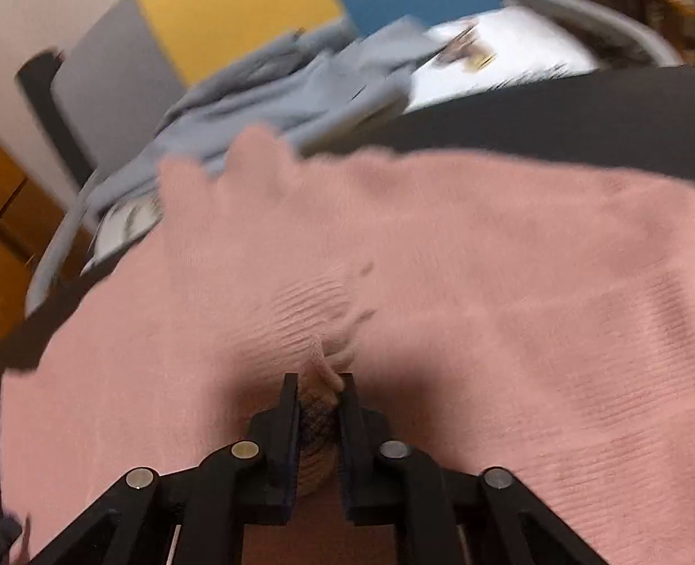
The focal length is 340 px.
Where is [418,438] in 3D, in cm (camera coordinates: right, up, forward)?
(2.5, -5.3, 10.7)

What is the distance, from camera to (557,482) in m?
0.077

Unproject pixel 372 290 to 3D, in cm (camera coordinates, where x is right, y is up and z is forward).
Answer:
(1.1, -0.3, 14.8)

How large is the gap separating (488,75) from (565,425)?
1.643ft

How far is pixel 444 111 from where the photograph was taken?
0.236m

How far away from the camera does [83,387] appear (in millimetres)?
182

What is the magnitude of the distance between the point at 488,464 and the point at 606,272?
90 mm

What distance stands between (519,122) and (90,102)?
3.103 feet

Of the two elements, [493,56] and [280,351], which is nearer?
[280,351]

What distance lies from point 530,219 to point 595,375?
7.7 centimetres

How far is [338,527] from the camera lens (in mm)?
96

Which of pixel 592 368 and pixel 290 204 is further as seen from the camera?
pixel 290 204

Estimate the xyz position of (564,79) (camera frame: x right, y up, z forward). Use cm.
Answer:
(19.1, 17.3, 21.2)

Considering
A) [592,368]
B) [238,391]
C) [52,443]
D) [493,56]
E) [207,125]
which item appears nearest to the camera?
[592,368]

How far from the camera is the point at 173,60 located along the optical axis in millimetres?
572

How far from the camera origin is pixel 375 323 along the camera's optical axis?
5.46 inches

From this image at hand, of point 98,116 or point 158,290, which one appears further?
point 98,116

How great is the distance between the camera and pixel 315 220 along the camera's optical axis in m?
0.184

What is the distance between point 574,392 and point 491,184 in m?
0.107

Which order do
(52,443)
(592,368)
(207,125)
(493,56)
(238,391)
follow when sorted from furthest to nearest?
(207,125) > (493,56) > (52,443) > (238,391) > (592,368)

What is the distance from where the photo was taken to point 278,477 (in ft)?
0.228

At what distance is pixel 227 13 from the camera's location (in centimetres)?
51.8

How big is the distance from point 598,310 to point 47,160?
5.085 ft
